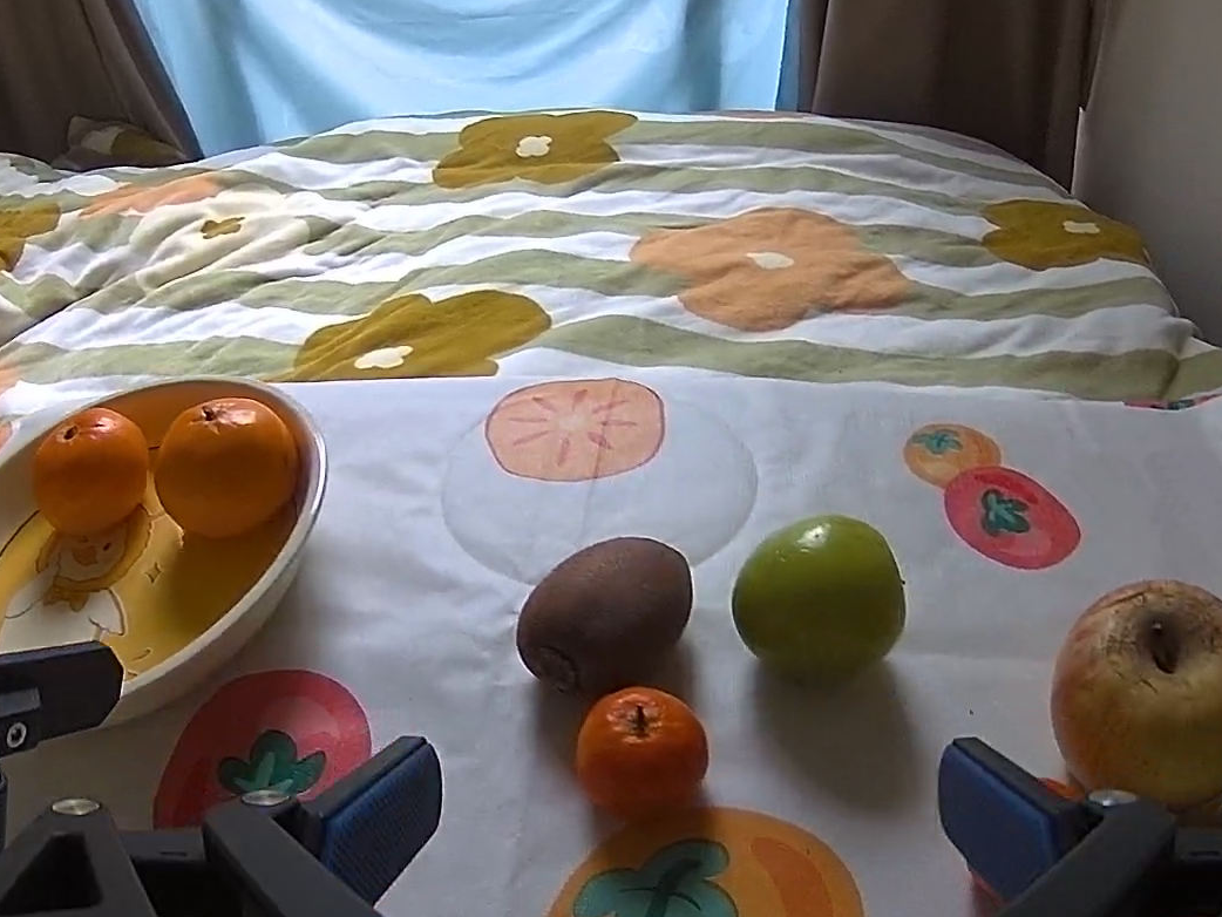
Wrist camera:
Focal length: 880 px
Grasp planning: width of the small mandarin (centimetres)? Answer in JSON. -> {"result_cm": 3.9}
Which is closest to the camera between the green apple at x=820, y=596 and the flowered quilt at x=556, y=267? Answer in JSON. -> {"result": "green apple"}
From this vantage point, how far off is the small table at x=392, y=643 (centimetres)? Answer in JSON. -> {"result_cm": 29.8}
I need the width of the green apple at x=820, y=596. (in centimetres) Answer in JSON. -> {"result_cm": 5.5}
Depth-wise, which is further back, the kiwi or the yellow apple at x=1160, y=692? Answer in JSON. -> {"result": "kiwi"}
